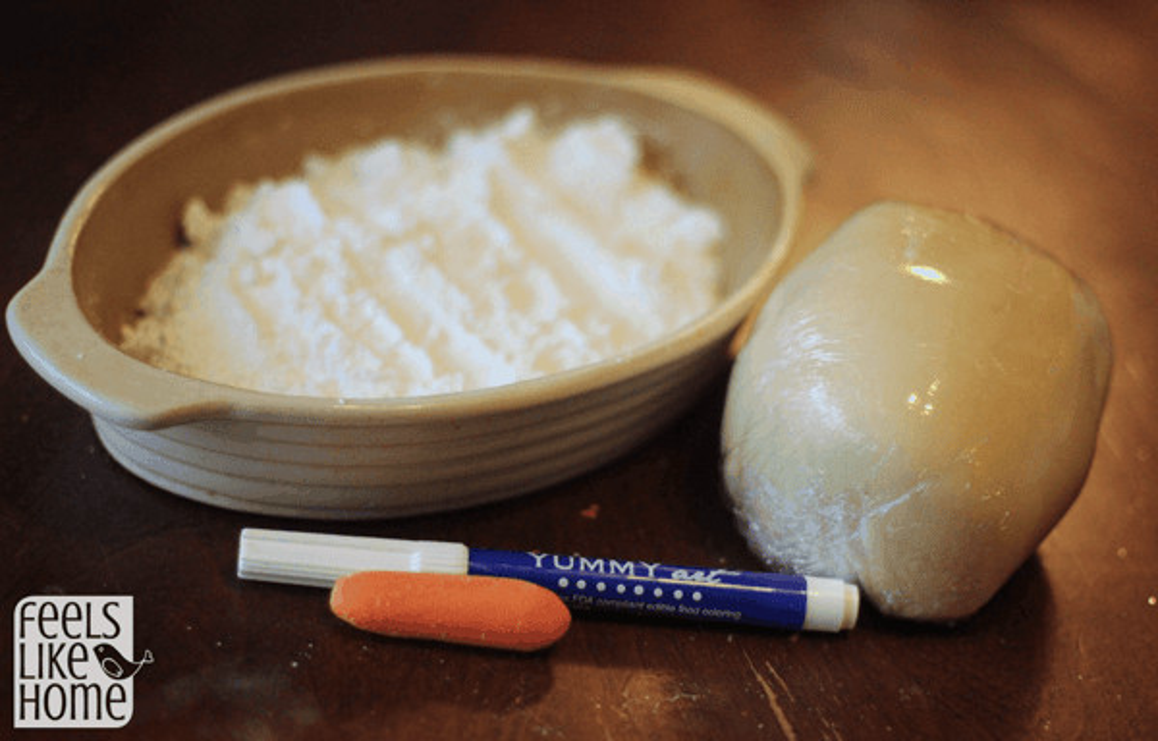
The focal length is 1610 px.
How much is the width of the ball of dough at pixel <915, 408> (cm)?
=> Around 8.5 cm, I'd say.
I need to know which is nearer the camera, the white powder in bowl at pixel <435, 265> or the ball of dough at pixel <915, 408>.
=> The ball of dough is nearer the lens.
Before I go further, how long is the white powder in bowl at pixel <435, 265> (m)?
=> I'd say 0.158 m.
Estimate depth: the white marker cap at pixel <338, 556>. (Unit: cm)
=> Its depth is about 35.5 cm.
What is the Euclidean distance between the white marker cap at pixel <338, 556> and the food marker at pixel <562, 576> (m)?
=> About 0.050 m apart.
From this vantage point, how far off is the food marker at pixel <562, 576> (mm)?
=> About 357 mm.
